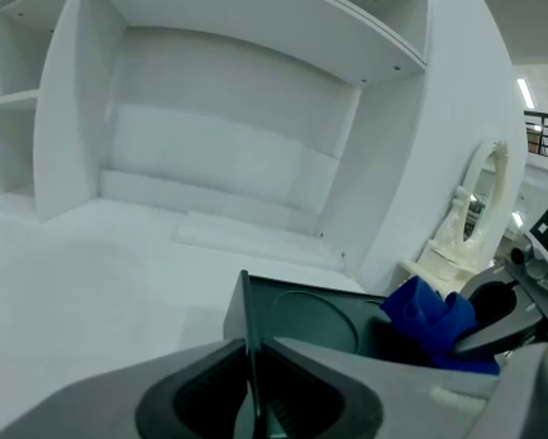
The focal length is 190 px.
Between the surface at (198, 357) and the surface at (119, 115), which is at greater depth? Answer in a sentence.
Comparing the surface at (119, 115) and the surface at (198, 357), the more distant object is the surface at (119, 115).
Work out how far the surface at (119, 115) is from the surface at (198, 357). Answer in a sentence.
A straight line from the surface at (119, 115) to the surface at (198, 357) would be 25.1 in long.
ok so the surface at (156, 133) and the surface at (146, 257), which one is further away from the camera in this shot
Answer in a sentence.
Given the surface at (156, 133) and the surface at (146, 257), the farther one from the lens is the surface at (156, 133).
